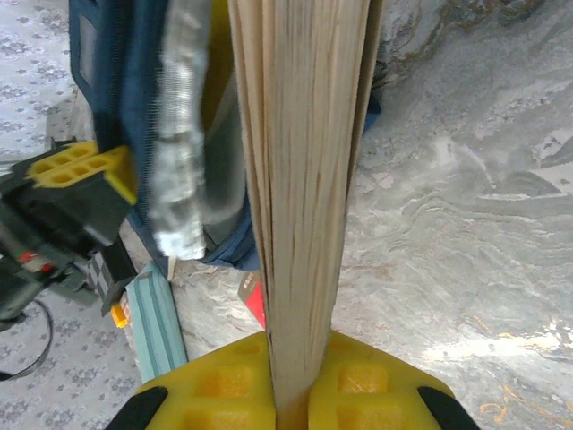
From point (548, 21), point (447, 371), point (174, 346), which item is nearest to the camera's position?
point (548, 21)

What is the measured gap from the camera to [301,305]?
63 mm

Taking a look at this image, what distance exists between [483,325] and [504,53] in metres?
0.16

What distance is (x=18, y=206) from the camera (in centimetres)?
20.3

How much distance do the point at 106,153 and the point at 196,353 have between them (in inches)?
16.03

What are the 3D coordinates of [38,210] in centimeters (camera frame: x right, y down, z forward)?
(-14.4, -0.3, 20.0)

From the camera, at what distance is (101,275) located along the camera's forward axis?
0.69 metres

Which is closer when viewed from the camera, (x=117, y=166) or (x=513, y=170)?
(x=513, y=170)

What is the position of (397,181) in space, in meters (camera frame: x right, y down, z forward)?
(0.076, -0.024, 0.243)

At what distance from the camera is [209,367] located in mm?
71

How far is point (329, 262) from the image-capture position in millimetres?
63

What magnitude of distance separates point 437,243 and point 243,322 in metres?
0.27

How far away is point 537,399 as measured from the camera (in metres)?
0.21

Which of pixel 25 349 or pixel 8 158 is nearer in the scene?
pixel 25 349

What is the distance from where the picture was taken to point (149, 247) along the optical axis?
562 mm

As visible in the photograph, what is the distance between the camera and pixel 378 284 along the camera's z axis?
27.4cm

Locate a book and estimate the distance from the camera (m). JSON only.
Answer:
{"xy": [300, 134], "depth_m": 0.054}

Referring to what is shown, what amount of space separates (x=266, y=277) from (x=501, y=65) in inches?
7.63
